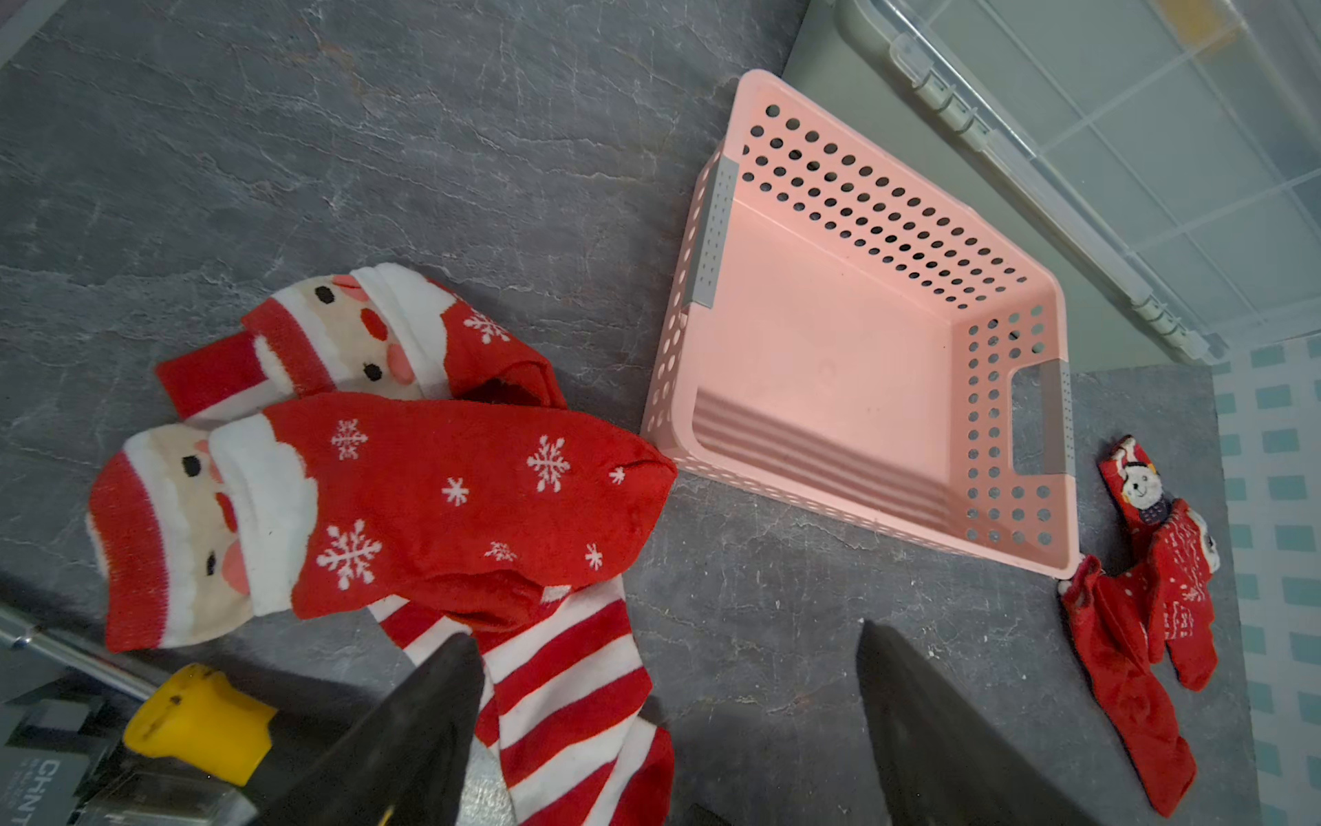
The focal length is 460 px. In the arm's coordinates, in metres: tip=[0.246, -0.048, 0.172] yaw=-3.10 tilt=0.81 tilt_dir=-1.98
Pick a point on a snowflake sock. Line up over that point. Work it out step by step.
Snowflake sock: pixel (162, 526)
Spot straight below the gripper: (545, 585)
Error right in the picture: about -0.143 m
Error up in the picture: about 0.026 m
Picture right, in the arm's axes = (cos(yaw), sin(yaw)) = (cos(-3.10), sin(-3.10)) = (-0.999, -0.042)
Picture up, in the arm's axes = (-sin(yaw), cos(yaw)) = (0.042, -0.999)
Move = error right * picture right + error up * picture up = -0.143 * (-0.999, -0.042) + 0.026 * (0.042, -0.999) = (0.144, -0.020) m
Target = tip + move = (0.246, -0.048) + (0.144, -0.020) = (0.390, -0.068) m
Distance to move = sqrt(0.144^2 + (-0.020)^2) = 0.145 m
Already lined up (within 0.02 m)? 0.145 >= 0.02, so no
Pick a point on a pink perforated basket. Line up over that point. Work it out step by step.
Pink perforated basket: pixel (860, 316)
Spot straight below the gripper: (545, 585)
Error right in the picture: about 0.236 m
Error up in the picture: about 0.173 m
Picture right, in the arm's axes = (cos(yaw), sin(yaw)) = (cos(-3.10), sin(-3.10)) = (-0.999, -0.042)
Picture up, in the arm's axes = (-sin(yaw), cos(yaw)) = (0.042, -0.999)
Move = error right * picture right + error up * picture up = 0.236 * (-0.999, -0.042) + 0.173 * (0.042, -0.999) = (-0.228, -0.183) m
Target = tip + move = (0.246, -0.048) + (-0.228, -0.183) = (0.018, -0.231) m
Distance to move = sqrt((-0.228)^2 + (-0.183)^2) = 0.292 m
Already lined up (within 0.02 m)? 0.292 >= 0.02, so no
